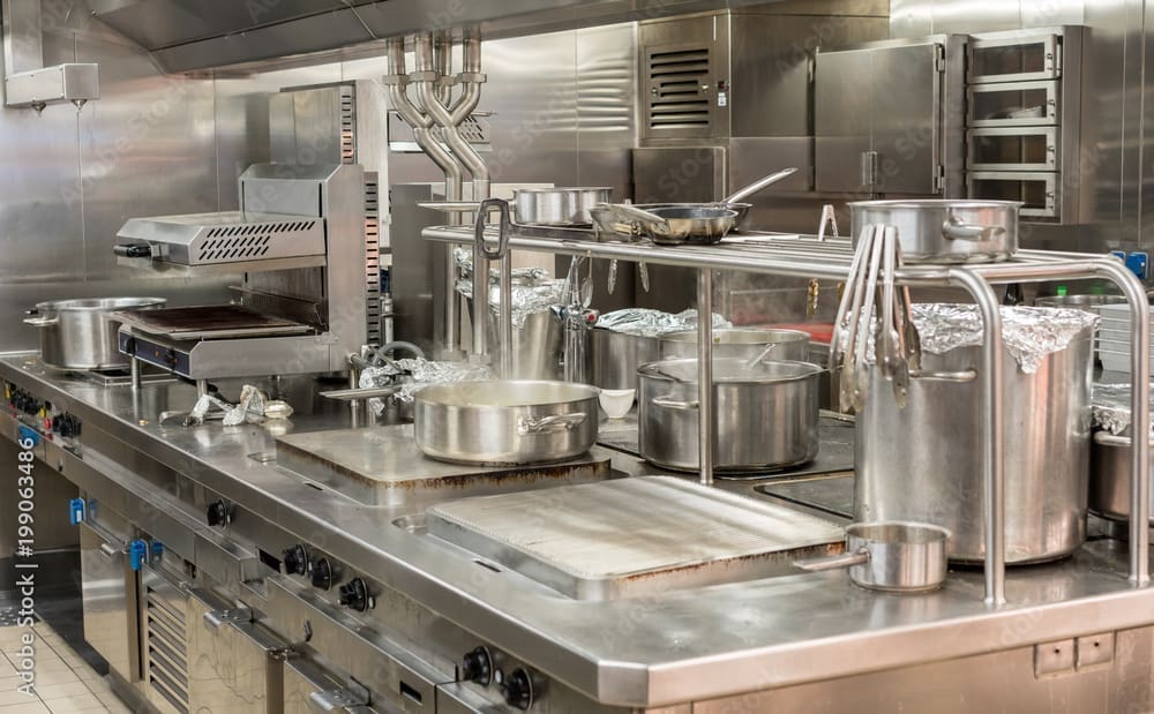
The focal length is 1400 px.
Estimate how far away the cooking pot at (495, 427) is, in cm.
258.4
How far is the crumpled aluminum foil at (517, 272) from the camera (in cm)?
372.7
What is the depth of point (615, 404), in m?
3.178
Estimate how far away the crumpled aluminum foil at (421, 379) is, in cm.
331.6
